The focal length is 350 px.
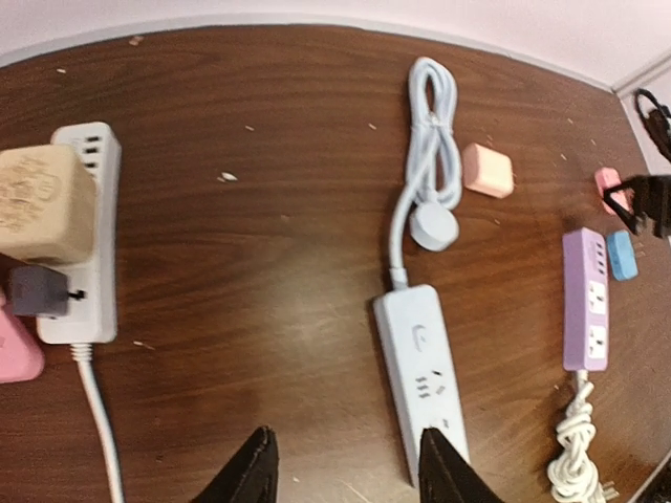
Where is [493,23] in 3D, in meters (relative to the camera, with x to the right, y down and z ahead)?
(0.200, -0.320, 0.371)

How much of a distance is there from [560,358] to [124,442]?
1.364 feet

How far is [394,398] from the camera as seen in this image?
0.263 m

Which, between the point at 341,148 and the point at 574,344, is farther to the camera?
the point at 574,344

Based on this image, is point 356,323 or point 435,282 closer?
point 356,323

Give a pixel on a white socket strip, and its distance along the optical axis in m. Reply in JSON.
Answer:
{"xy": [94, 299], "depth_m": 0.186}

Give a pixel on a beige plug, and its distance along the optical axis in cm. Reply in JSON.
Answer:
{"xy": [40, 204], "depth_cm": 13.4}

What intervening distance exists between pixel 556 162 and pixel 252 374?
0.424 m

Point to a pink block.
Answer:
(15,348)

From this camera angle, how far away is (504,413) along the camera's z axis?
29.2 cm

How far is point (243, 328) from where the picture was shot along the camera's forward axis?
242 mm

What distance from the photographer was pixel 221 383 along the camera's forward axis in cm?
22.9

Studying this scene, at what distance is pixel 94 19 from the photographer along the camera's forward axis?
0.240 metres

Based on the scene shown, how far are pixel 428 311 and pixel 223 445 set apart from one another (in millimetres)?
181

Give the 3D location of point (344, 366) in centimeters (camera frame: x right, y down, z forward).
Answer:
(0.0, 7.9, 25.8)

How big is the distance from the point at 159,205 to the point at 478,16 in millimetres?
432

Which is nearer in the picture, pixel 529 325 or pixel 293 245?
pixel 293 245

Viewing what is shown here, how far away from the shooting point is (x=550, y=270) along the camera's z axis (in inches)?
13.54

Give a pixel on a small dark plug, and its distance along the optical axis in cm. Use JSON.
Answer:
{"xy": [38, 290], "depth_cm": 15.2}

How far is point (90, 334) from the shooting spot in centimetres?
18.1

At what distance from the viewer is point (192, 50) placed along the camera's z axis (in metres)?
0.271
